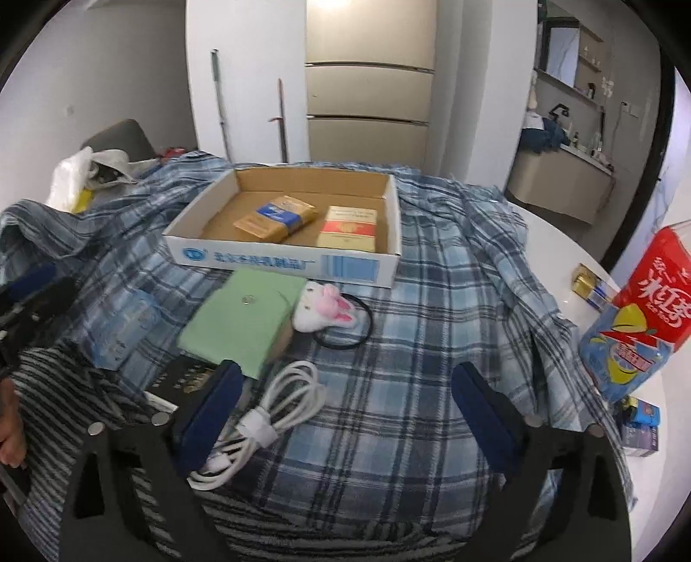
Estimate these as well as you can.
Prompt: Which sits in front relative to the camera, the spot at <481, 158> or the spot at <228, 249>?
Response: the spot at <228, 249>

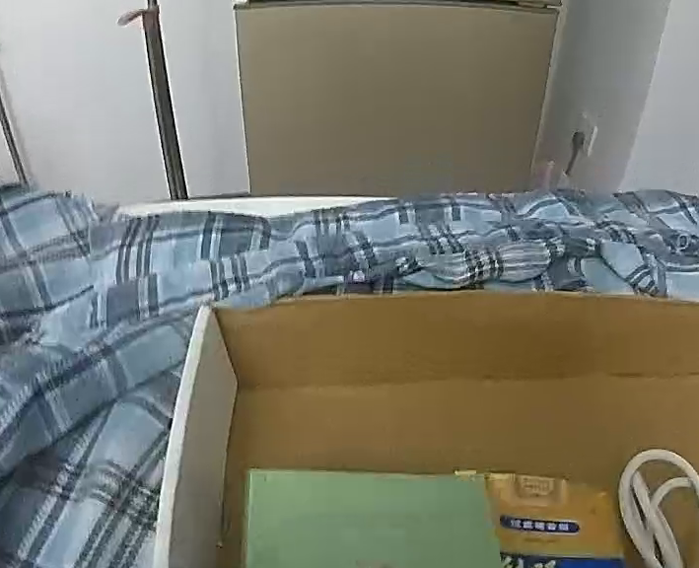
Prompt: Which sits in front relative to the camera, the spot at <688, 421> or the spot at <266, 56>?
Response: the spot at <688, 421>

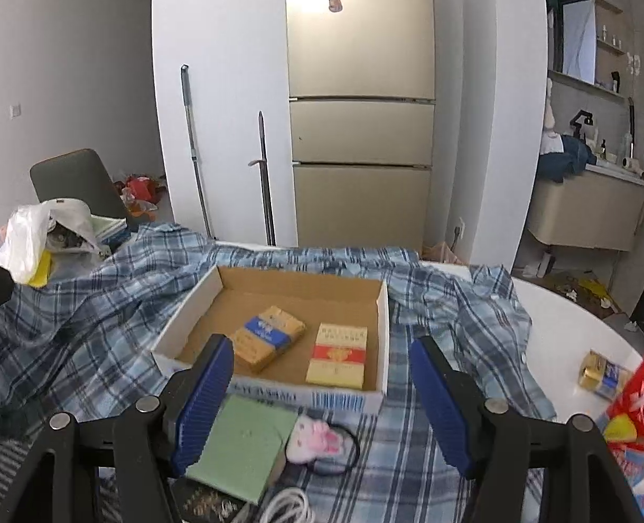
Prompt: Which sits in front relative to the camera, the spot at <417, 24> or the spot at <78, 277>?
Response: the spot at <78, 277>

